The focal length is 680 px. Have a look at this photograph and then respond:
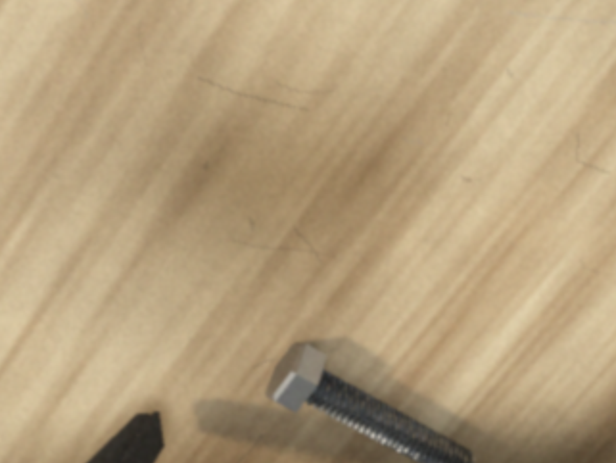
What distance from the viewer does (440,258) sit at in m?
0.14

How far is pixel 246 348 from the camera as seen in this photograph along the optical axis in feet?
0.47

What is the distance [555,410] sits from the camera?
0.15 metres

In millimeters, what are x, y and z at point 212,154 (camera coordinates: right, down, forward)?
(-17, -14, 130)

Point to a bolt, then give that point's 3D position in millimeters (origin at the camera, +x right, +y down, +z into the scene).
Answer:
(363, 412), at (11, 37, 139)

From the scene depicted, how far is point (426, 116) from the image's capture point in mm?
128

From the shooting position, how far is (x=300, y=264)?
0.14 metres

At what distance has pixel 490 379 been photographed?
0.483 feet

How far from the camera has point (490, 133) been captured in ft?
0.42

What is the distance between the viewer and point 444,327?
0.468ft

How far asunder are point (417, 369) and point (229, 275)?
0.147 feet

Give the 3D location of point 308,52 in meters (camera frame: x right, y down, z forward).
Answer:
(0.000, -0.032, 0.124)
